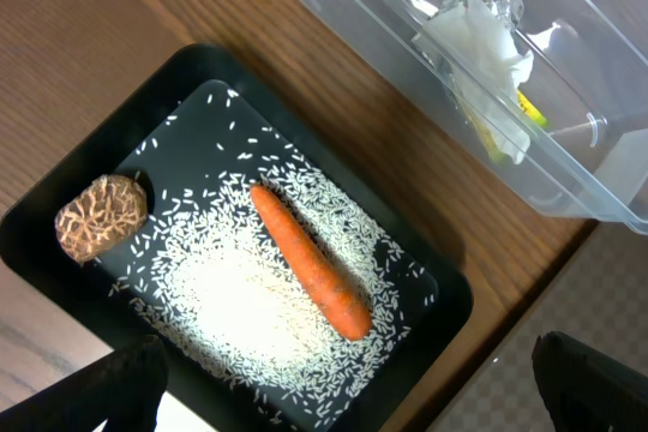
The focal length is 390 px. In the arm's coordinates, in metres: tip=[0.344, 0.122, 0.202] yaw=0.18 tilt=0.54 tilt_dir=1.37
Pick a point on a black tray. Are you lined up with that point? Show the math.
Black tray: pixel (73, 286)
Where the gripper would land: (292, 273)
Gap right in the image ~ -0.148 m
Gap up in the image ~ -0.008 m
Image right, in the arm's axes = (cos(yaw), sin(yaw)) = (cos(0.18), sin(0.18)) = (0.984, 0.179)
Image up, in the arm's axes = (-sin(yaw), cos(yaw)) = (-0.179, 0.984)
Move = gap right * image right + gap up * image up = -0.148 * (0.984, 0.179) + (-0.008) * (-0.179, 0.984) = (-0.144, -0.034) m
New position = tip + move = (0.344, 0.122) + (-0.144, -0.034) = (0.200, 0.088) m
Length of the move = sqrt((-0.144)**2 + (-0.034)**2) = 0.148 m
Lined up (within 0.02 m)? 0.148 >= 0.02, so no
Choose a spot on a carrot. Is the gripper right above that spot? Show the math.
Carrot: pixel (329, 289)
Where the gripper would land: (292, 273)
Gap right in the image ~ 0.025 m
Gap up in the image ~ -0.011 m
Image right, in the arm's axes = (cos(yaw), sin(yaw)) = (cos(0.18), sin(0.18)) = (0.984, 0.179)
Image up, in the arm's axes = (-sin(yaw), cos(yaw)) = (-0.179, 0.984)
Move = gap right * image right + gap up * image up = 0.025 * (0.984, 0.179) + (-0.011) * (-0.179, 0.984) = (0.027, -0.006) m
New position = tip + move = (0.344, 0.122) + (0.027, -0.006) = (0.371, 0.116) m
Length of the move = sqrt(0.027**2 + (-0.006)**2) = 0.028 m
Lined up (within 0.02 m)? 0.028 >= 0.02, so no
